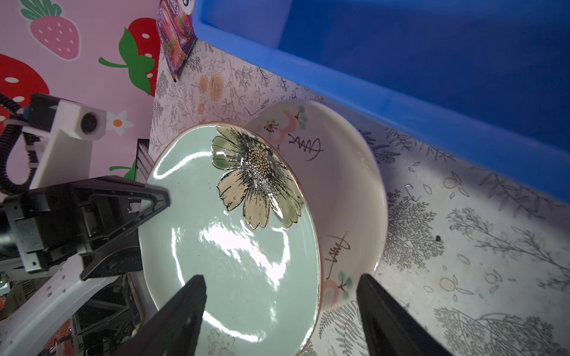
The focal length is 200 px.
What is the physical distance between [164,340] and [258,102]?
0.246 metres

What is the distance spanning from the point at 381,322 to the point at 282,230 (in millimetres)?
87

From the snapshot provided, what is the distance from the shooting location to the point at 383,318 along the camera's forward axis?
72mm

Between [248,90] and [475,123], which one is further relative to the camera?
[248,90]

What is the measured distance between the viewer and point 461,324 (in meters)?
0.148

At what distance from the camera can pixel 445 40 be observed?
14.0cm

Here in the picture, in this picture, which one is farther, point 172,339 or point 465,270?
point 465,270

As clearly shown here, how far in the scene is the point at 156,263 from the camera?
217 millimetres

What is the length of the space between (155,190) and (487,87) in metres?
0.285

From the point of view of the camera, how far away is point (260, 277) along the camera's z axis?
0.168 meters

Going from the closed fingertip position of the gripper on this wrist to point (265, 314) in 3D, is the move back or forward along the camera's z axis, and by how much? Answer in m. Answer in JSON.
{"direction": "forward", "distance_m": 0.069}

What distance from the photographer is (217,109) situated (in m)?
0.326

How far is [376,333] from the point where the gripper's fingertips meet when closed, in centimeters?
4.3

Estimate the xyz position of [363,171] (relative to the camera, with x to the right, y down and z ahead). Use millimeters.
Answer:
(68, -1, 167)

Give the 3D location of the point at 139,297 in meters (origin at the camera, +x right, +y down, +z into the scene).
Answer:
(-0.451, 0.370, 0.634)

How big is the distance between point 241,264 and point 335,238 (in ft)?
0.294

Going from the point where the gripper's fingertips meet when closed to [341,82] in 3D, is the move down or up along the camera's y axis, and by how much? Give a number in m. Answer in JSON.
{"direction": "up", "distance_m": 0.091}

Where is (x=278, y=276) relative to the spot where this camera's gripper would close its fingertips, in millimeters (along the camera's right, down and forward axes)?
(-2, 26, 64)

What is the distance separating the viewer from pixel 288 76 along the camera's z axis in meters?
0.114

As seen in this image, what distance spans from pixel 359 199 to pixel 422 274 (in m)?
0.074

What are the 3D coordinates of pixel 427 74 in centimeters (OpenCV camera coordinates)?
(10.8, -6.9, 14.8)

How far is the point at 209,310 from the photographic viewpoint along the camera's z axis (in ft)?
0.619

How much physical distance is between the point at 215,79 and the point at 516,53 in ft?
1.081

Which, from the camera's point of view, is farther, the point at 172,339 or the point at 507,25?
the point at 507,25

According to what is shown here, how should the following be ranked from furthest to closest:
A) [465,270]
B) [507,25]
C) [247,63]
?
[247,63] → [465,270] → [507,25]

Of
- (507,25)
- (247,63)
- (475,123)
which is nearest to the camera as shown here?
(475,123)

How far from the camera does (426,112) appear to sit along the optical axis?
0.075 m
